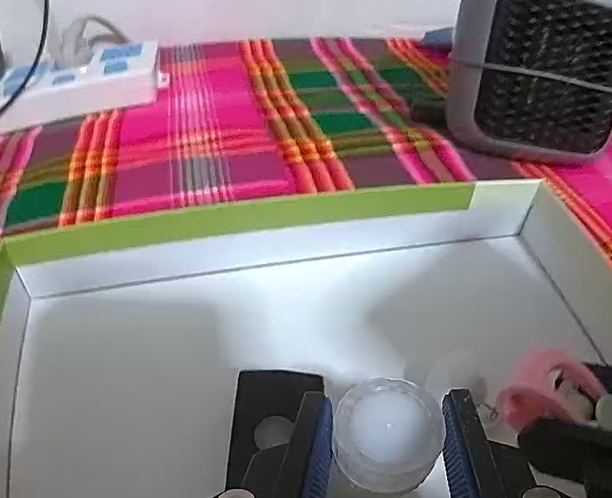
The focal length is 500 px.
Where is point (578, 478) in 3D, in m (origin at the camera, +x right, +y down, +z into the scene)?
(0.067, 0.057, 0.100)

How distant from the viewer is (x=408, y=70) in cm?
40.5

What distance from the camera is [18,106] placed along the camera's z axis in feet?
1.022

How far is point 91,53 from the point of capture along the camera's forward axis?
35.0 cm

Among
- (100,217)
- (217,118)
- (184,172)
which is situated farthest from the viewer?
(217,118)

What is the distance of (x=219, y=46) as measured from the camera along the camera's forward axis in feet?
1.420

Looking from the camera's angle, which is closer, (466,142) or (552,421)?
(552,421)

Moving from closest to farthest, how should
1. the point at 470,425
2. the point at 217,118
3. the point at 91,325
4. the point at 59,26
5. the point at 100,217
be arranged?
the point at 470,425
the point at 91,325
the point at 100,217
the point at 217,118
the point at 59,26

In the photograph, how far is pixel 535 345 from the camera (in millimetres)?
186

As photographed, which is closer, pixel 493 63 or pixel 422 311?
pixel 422 311

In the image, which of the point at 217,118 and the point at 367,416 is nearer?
the point at 367,416

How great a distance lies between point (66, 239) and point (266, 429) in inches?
4.37

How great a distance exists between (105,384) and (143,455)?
33 millimetres

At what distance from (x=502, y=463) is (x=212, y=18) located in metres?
0.449

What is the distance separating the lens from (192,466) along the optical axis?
0.487ft

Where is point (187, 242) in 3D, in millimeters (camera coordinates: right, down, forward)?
(-48, -3, 197)

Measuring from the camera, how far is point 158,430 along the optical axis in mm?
157

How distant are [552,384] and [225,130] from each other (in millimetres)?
254

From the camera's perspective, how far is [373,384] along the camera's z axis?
11.8 centimetres

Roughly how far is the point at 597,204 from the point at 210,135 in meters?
0.247

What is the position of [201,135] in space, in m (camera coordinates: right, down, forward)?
(-0.068, -0.072, 0.306)

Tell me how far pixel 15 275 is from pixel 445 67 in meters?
0.381

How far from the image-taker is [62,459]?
14.6 centimetres
